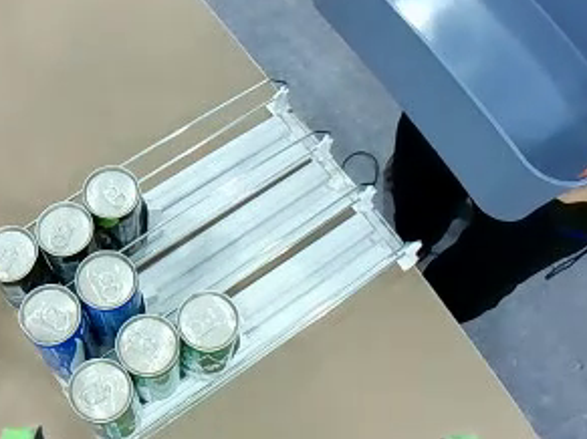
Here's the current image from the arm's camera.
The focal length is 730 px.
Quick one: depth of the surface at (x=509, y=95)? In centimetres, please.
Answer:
59.3 cm, roughly.
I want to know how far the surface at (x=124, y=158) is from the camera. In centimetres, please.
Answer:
Estimated at 78.0 cm.
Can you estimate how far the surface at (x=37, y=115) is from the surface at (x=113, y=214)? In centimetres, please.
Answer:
It comes to 24.4 cm.
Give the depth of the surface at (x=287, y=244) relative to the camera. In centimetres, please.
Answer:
The surface at (x=287, y=244) sits about 75.8 cm away.
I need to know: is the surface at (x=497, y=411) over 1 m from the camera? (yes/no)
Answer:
No
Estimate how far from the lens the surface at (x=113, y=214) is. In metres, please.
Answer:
The surface at (x=113, y=214) sits about 0.620 m away.
